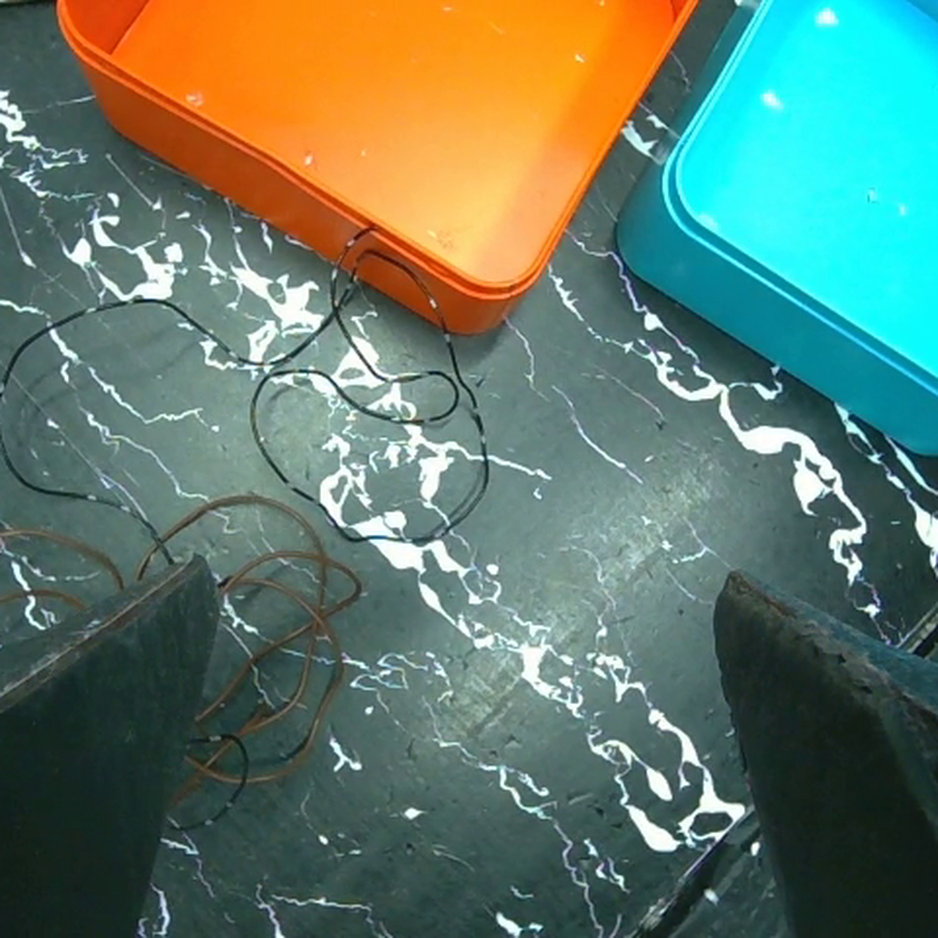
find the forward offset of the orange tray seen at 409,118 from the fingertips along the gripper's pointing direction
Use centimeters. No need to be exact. 25 cm
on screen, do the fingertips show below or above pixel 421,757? above
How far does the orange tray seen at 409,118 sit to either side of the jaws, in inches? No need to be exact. left 1 in
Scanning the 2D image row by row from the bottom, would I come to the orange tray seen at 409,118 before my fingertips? no
